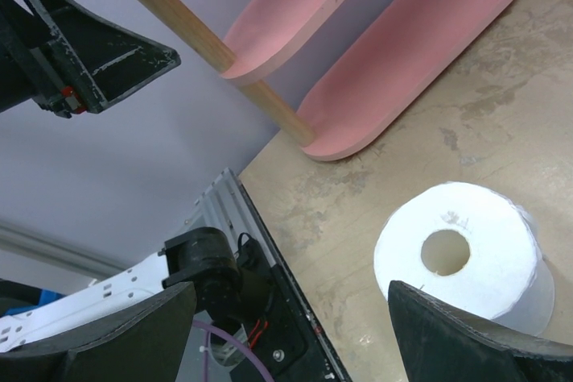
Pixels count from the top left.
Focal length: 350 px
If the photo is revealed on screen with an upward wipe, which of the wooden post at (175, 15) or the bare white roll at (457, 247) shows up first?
The bare white roll.
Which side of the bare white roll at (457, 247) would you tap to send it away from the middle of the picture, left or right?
Left.
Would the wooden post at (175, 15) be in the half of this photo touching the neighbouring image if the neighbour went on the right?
No.
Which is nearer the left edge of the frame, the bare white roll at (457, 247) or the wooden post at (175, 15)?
The wooden post.
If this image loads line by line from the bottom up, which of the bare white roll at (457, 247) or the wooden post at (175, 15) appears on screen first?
The bare white roll.
